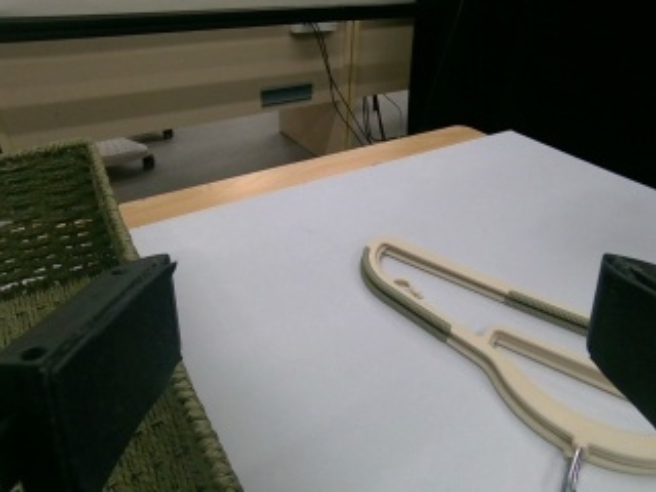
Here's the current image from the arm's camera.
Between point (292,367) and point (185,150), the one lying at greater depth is point (185,150).
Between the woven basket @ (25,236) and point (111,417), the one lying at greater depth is the woven basket @ (25,236).
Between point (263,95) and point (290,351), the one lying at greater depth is point (263,95).
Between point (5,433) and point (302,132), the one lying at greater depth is point (302,132).
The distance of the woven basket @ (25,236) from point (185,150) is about 181.8 cm.
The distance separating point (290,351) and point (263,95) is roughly 140.6 cm.
